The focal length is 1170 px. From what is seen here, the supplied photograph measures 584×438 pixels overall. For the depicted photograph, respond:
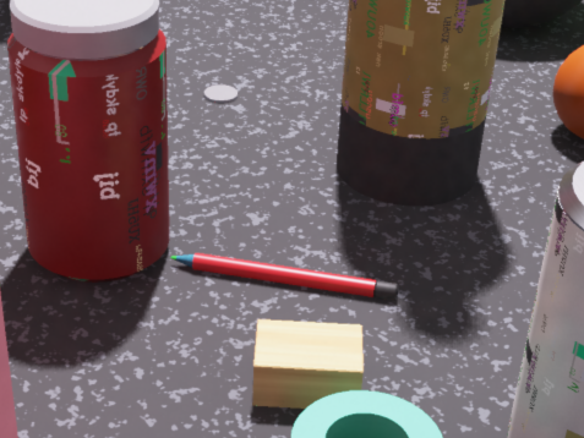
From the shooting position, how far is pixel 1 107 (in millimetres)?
673

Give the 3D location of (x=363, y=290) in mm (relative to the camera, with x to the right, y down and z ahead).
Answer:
(32, 33, 534)

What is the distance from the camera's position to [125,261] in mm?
529

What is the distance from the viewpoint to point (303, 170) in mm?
629

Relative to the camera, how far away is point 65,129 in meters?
0.49

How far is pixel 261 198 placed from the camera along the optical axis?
604mm

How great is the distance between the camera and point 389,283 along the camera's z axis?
1.753 ft

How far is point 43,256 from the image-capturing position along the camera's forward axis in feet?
1.74

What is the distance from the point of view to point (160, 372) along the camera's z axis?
487mm

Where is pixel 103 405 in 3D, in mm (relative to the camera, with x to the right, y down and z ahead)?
(-76, 75, 469)

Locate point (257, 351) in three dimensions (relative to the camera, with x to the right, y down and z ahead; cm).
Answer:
(-1.4, 5.3, 46.7)

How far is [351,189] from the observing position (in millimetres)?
616

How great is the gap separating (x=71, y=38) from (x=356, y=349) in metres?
0.17
